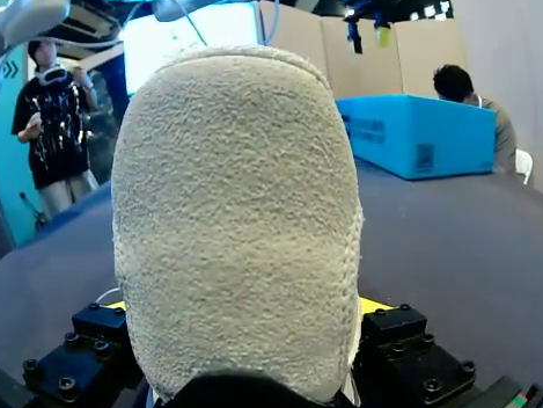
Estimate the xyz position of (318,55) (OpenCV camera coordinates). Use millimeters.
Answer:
(455, -1339, 1887)

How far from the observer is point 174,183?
0.053 m

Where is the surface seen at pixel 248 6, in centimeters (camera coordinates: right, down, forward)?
(-14.1, -154.8, 144.6)

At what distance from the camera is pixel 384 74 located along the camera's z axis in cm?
200.6

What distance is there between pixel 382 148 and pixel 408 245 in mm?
287

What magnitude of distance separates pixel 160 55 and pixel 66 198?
1242 mm

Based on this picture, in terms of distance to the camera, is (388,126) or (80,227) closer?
(80,227)

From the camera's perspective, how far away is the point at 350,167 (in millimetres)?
63

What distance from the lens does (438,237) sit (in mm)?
200

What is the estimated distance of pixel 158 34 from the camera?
4.544ft

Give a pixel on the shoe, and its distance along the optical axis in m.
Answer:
(234, 221), 0.052 m

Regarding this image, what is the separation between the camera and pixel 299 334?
51mm

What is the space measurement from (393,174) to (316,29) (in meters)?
2.107

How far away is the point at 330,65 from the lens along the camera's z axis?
1.971 metres

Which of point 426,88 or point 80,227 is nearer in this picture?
point 80,227

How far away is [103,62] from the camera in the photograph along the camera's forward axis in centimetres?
170.1

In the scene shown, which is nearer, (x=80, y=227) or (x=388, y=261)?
(x=388, y=261)

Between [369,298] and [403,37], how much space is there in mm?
2744
